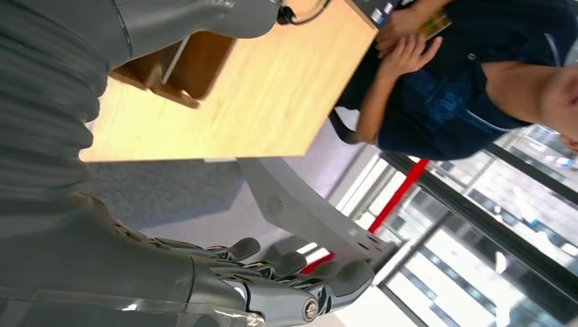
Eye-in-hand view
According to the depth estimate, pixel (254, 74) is 38.0 cm from the camera.
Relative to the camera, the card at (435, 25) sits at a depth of 61.3 cm.
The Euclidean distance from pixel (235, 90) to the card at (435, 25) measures 48.8 cm.
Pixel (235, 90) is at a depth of 37.6 cm.
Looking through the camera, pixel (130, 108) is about 29.4 cm away.
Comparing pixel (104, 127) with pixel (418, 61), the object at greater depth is pixel (418, 61).
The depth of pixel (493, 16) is 57.2 cm.
